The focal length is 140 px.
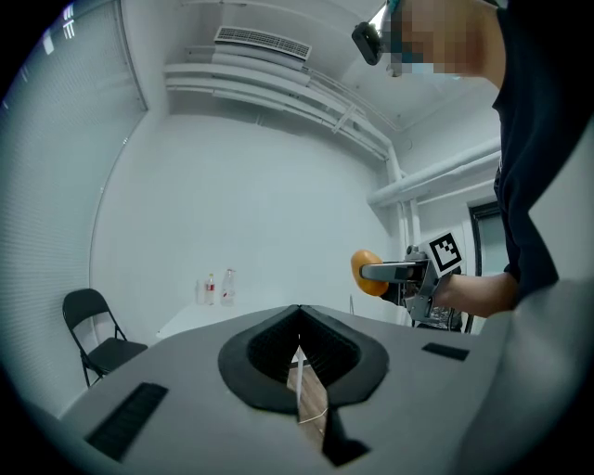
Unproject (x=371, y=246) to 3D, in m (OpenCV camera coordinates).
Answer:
(1.049, 0.132, 1.856)

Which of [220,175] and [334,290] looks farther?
[334,290]

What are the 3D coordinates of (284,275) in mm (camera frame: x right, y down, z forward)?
(-128, 363, 1303)

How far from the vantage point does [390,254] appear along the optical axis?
2.02 meters

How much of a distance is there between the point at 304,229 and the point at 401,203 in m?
1.52

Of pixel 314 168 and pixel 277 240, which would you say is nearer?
pixel 277 240

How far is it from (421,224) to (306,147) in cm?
186.3

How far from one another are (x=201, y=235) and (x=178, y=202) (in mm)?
381

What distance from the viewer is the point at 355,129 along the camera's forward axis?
1.65 meters

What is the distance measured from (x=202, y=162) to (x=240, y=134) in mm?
572

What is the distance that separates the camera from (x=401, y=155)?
1.76 m

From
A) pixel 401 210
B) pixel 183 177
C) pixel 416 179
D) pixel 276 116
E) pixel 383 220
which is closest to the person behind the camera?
pixel 183 177

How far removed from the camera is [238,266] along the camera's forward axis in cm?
115.2

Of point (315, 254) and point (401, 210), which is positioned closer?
point (315, 254)

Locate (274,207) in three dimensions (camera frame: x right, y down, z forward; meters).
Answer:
(-0.236, -0.298, 1.369)

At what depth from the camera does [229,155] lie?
1260mm

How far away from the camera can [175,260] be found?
0.94 metres

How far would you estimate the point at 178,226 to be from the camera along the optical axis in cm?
98.6

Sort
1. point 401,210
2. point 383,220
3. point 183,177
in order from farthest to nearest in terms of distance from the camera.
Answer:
point 383,220, point 401,210, point 183,177

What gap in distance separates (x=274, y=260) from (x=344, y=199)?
1209 millimetres

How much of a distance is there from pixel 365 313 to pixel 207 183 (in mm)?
2397

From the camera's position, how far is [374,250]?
1870 mm

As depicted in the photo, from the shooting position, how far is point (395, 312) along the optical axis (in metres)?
1.68
